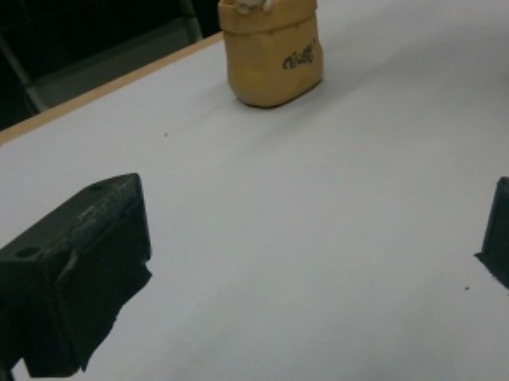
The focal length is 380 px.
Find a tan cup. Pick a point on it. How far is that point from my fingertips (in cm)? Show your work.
Where the fingertips would meet: at (323, 229), depth ≈ 11.2 cm
Tan cup: at (270, 54), depth ≈ 28.4 cm
Ahead = object depth − fingertip depth = 28.4 − 11.2 = 17.2 cm
Right of the fingertips ≈ -2.3 cm
Down from the fingertips ≈ -12.2 cm
Straight-line distance = √(ahead² + right² + down²) = √(17.2² + (-2.3)² + (-12.2)²) = 21.2 cm
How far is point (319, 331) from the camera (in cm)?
15.5
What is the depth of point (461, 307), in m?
0.152
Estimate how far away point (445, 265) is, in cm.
16.9
